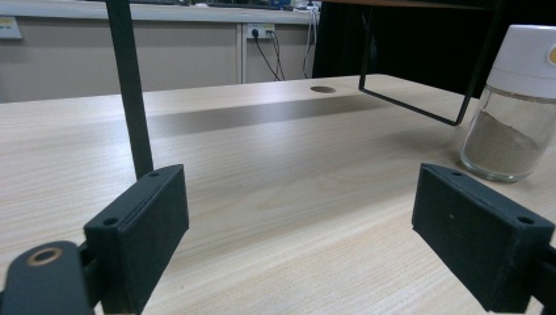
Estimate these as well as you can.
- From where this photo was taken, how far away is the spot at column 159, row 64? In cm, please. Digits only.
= 133.9
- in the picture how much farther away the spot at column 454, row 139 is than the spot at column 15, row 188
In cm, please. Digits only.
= 12.6
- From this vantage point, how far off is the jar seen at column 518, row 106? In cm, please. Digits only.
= 19.8
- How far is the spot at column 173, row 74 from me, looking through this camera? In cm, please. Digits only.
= 138.1
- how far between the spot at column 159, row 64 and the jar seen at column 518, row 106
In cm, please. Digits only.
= 141.3
